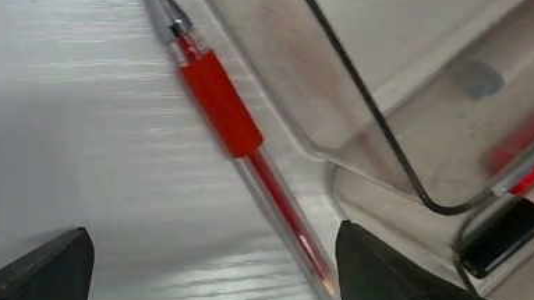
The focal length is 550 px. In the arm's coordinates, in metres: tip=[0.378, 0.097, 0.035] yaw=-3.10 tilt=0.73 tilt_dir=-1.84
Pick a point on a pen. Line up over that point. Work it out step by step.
Pen: at (202, 71)
Where the gripper would land: (201, 224)
Error right in the image ≈ -0.001 m
Error up in the image ≈ 0.044 m
Image right, in the arm's axes = (cos(yaw), sin(yaw)) = (cos(-3.10), sin(-3.10)) = (-0.999, -0.042)
Image up, in the arm's axes = (-sin(yaw), cos(yaw)) = (0.042, -0.999)
Move = error right · image right + error up · image up = -0.001 · (-0.999, -0.042) + 0.044 · (0.042, -0.999) = (0.003, -0.044) m
Target = tip + move = (0.378, 0.097) + (0.003, -0.044) = (0.381, 0.053) m
Distance to move = √(0.003² + (-0.044)²) = 0.044 m
Already lined up (within 0.02 m)? 0.044 ≥ 0.02, so no
